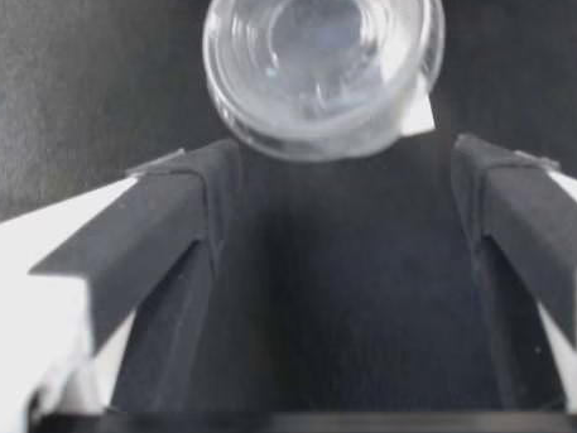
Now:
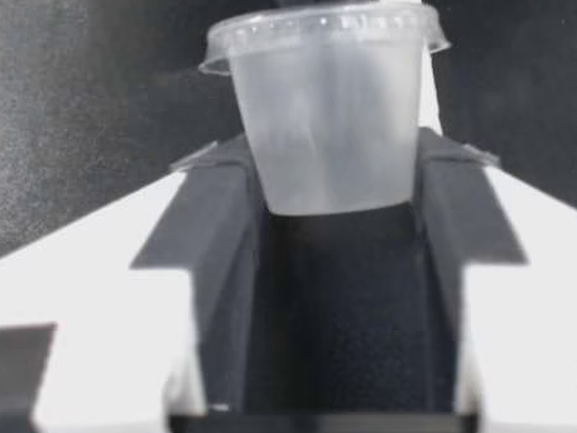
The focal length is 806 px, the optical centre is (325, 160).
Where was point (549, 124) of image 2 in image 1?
[526, 56]
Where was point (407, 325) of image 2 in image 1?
[400, 250]
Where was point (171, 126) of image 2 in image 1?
[171, 85]
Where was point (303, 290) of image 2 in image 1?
[302, 226]
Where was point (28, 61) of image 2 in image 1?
[35, 35]
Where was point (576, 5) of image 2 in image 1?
out of view
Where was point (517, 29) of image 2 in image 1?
out of view
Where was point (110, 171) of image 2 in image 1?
[116, 129]
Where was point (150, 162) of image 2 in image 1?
[153, 118]
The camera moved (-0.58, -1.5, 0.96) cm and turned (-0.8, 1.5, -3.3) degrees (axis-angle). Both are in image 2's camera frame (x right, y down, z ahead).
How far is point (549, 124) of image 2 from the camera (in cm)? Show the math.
Match in image 1: (526, 56)
Lens distortion: small
With the camera's turn undone = (526, 56) rotated by (0.8, -1.5, 3.3) degrees = (510, 56)
Disparity in y = 56 − 124 = -68 px
Pixels from centre = 56 − 160 = -104 px
Depth = (focal length × move down − pixels from centre × move ahead) / disparity = (806 × (-1.5) − (-104) × 0.96) / (-68) = (-1209 − (-99.84)) / (-68) = -1109.16 / (-68) = 16.3 cm
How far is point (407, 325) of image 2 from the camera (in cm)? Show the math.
Match in image 1: (400, 250)
Lens distortion: small
With the camera's turn undone = (400, 250) rotated by (0.8, -1.5, 3.3) degrees = (374, 242)
Disparity in y = 242 − 325 = -83 px
Pixels from centre = 242 − 160 = 82 px
Depth = (focal length × move down − pixels from centre × move ahead) / disparity = (806 × (-1.5) − 82 × 0.96) / (-83) = (-1209 − 78.72) / (-83) = -1287.72 / (-83) = 15.5 cm
